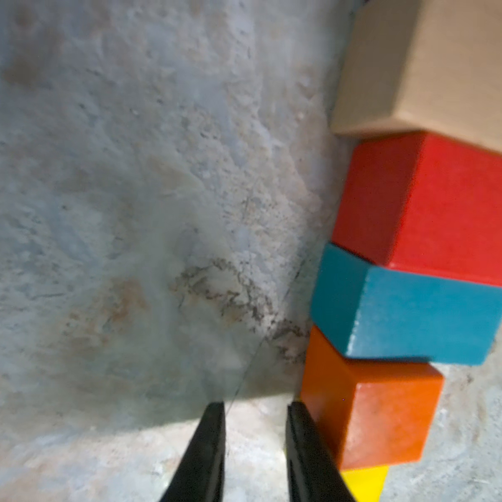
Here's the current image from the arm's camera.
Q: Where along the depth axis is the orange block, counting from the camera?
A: Approx. 8 cm.
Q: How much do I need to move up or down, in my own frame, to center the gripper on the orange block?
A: 2 cm up.
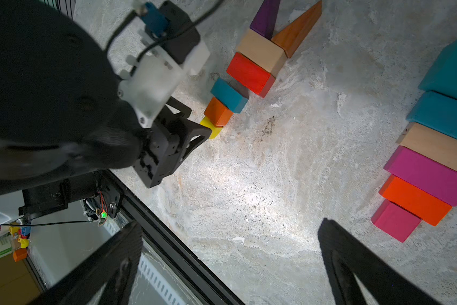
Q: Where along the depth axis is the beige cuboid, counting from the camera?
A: Approx. 23 cm.
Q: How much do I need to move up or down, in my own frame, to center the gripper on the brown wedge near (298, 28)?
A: 10 cm up.
